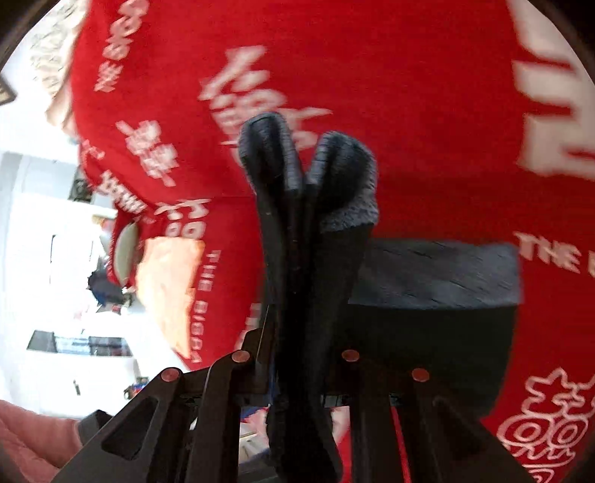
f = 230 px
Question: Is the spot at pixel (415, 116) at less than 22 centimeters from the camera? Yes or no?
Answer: Yes

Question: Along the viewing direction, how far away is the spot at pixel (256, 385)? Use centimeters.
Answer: 6.7 centimeters

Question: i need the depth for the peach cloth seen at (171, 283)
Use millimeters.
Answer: 641 millimeters

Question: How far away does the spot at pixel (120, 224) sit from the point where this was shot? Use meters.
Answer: 1.180 meters

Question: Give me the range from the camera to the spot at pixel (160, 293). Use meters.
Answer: 0.689 meters

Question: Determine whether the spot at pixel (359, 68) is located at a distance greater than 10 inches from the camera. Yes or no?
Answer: No

